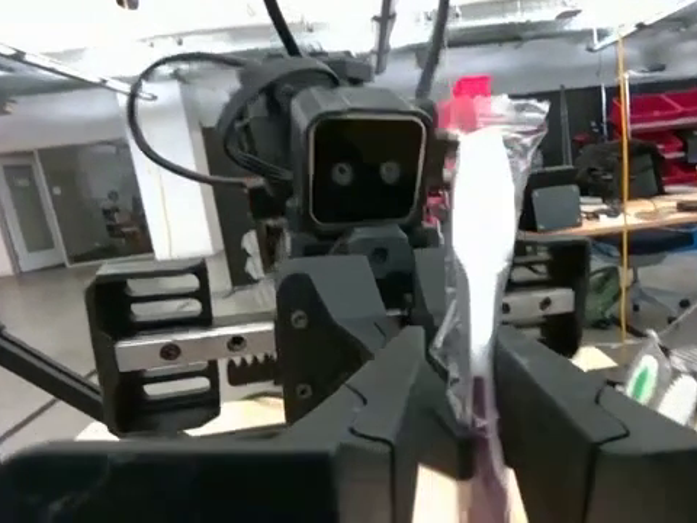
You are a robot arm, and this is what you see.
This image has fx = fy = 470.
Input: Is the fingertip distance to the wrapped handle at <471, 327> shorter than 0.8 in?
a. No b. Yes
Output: b
